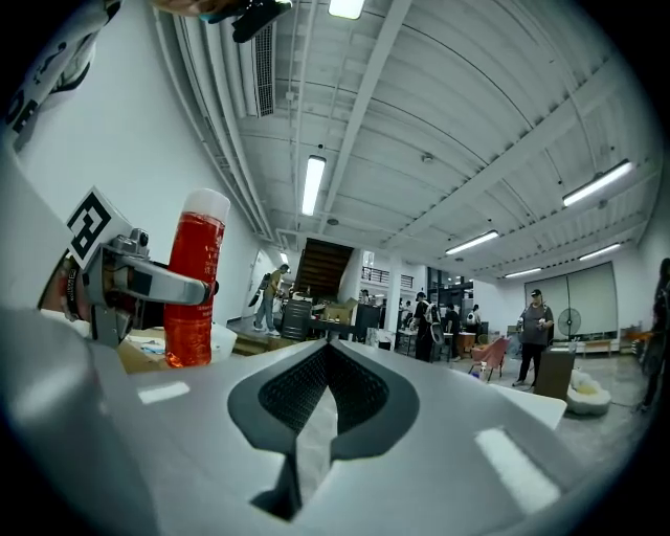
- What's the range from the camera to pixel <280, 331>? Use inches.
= 121.6
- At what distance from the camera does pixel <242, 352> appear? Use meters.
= 2.277
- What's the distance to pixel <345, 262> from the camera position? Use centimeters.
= 427.8
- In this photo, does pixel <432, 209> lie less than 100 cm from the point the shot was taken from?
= No.
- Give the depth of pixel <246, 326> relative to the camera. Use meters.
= 3.223
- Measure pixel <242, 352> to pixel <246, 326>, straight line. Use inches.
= 40.9
